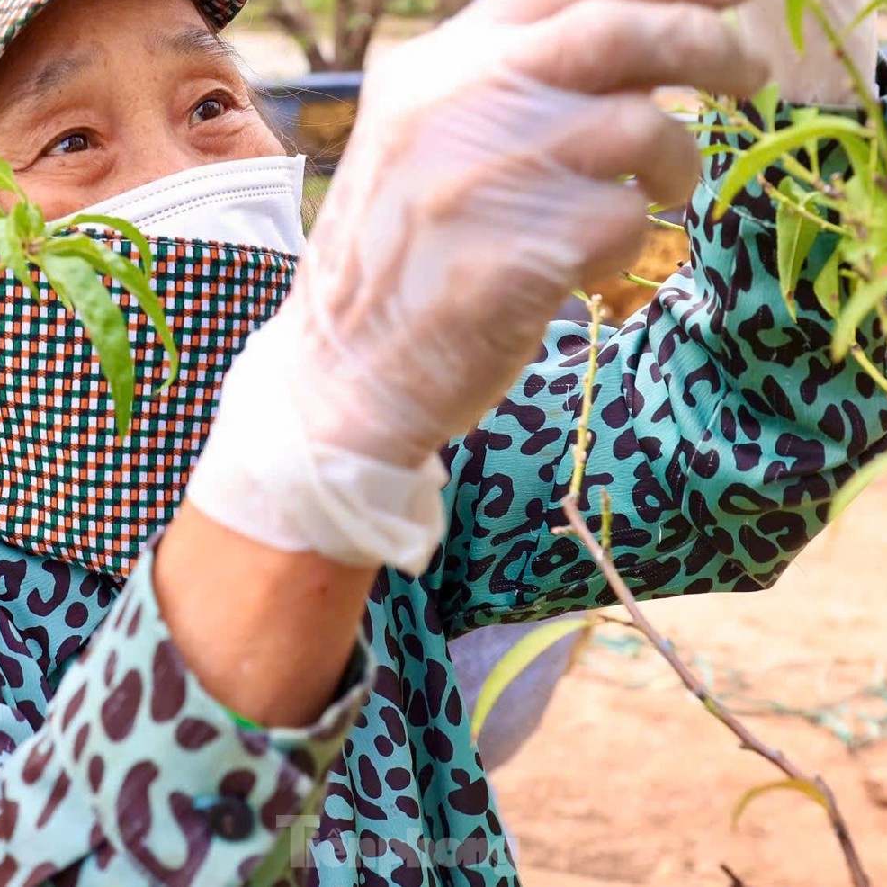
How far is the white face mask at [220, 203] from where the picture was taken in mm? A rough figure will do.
About 1055 mm
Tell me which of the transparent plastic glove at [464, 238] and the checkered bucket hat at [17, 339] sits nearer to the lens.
The transparent plastic glove
